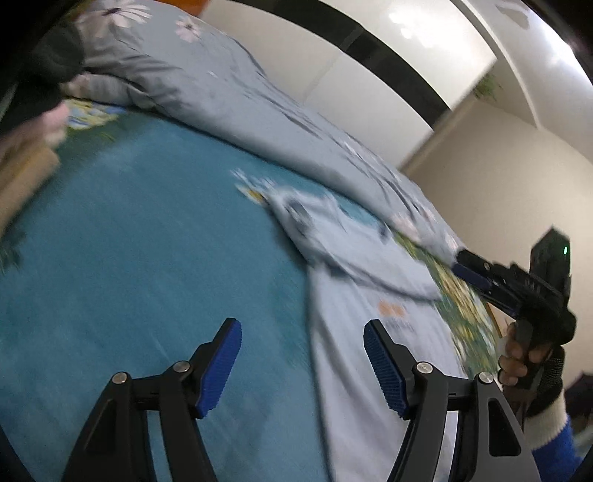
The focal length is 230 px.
> What margin of depth does the surface at (x=405, y=270) have over the surface at (x=162, y=137)?
4.3 in.
> Say the depth of the surface at (x=428, y=272).
17.7 in.
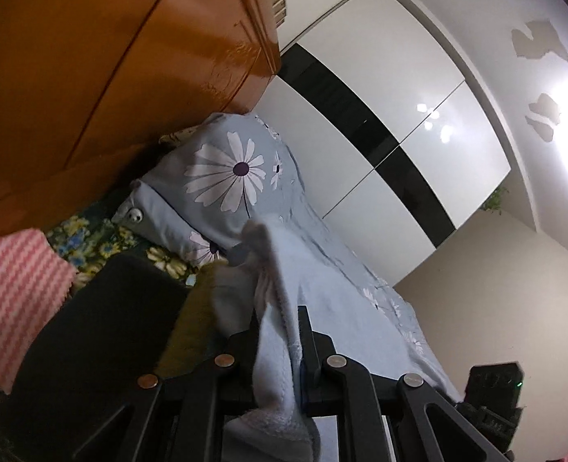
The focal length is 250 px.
> What margin of depth does the surface at (x=402, y=173) have over the surface at (x=362, y=67)?
13.2 in.
> Say the depth of the surface at (x=479, y=322).
82.0 in.
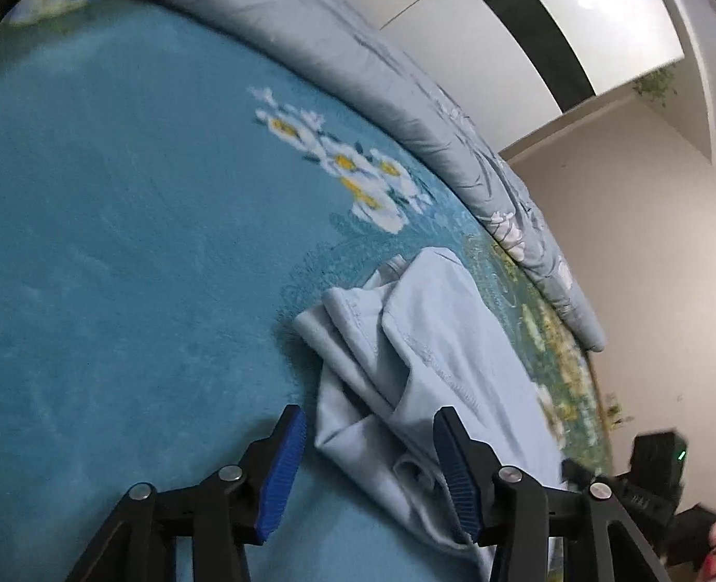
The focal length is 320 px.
> Say the depth of the surface at (x=368, y=231).
9.7 in.
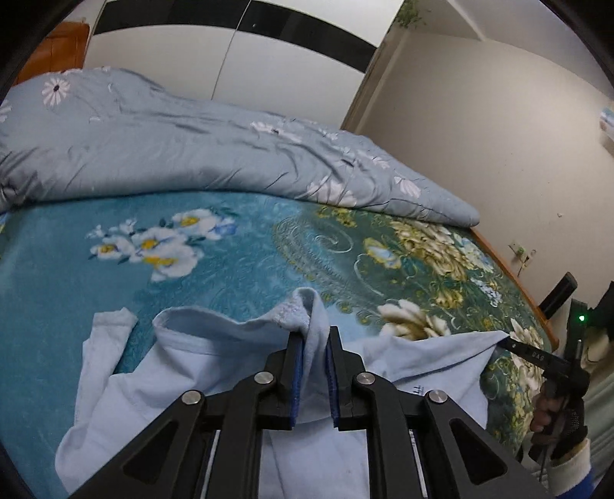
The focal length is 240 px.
> Say the depth of the surface at (x=274, y=248).
13.4 in.
